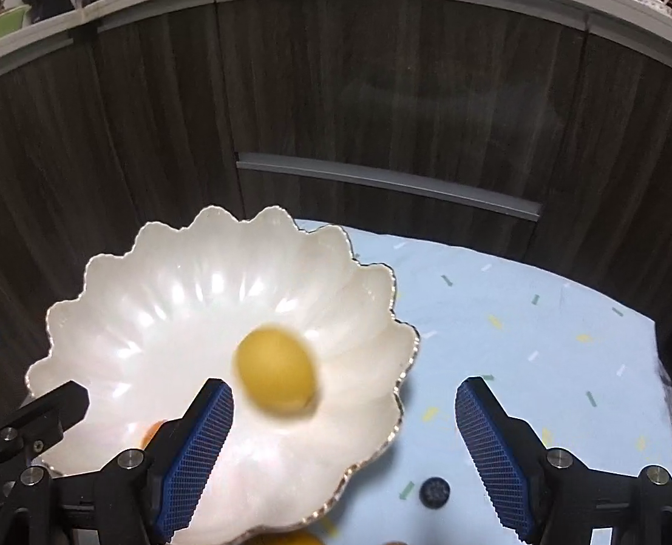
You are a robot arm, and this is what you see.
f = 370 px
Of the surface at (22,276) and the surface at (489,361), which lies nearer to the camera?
the surface at (489,361)
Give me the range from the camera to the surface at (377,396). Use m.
~0.230 m
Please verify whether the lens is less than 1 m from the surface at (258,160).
yes
